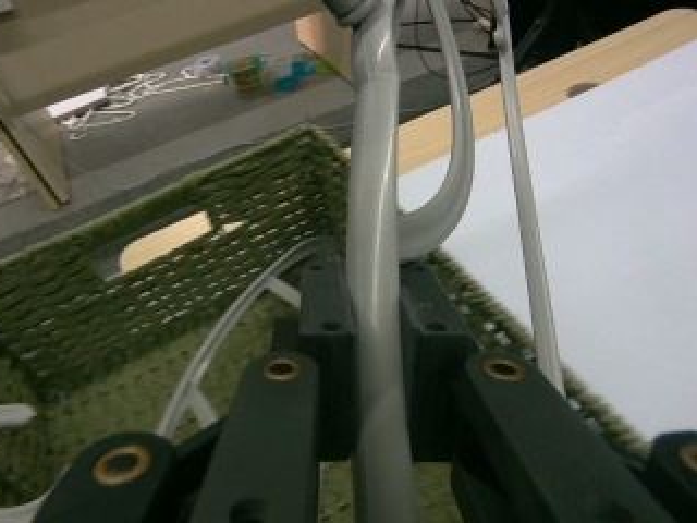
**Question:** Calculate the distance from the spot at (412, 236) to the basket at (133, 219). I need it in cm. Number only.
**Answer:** 24.6

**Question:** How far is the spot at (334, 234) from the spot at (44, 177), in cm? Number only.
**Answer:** 142.9

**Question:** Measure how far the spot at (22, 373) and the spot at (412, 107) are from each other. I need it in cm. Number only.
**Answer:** 150.6

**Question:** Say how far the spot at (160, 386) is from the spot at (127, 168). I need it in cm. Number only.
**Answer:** 148.9

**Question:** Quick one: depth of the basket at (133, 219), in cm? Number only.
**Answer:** 29.2

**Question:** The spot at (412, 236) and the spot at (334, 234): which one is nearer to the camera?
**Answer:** spot at (412, 236)

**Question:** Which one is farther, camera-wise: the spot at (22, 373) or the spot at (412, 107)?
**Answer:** spot at (412, 107)

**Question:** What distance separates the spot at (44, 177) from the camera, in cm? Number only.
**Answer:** 142.1

